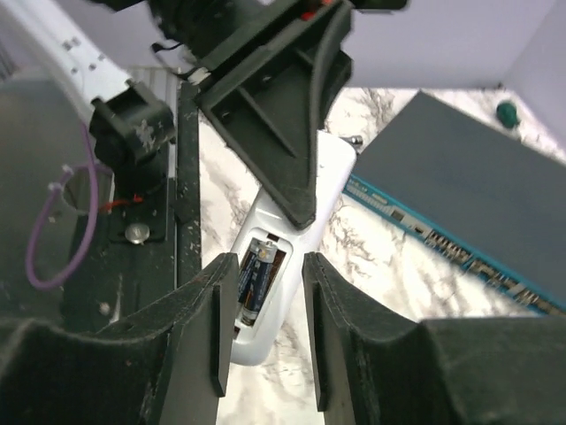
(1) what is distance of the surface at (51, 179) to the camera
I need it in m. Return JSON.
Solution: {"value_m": 0.480}
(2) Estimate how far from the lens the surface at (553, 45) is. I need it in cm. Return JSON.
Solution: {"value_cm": 70.9}
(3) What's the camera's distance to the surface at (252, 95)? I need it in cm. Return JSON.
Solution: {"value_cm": 19.3}
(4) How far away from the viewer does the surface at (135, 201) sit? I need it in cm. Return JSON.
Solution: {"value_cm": 47.0}
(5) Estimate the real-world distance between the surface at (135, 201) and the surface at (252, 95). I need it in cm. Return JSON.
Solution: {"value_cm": 33.6}
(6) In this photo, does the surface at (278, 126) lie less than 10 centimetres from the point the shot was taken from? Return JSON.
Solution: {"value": false}
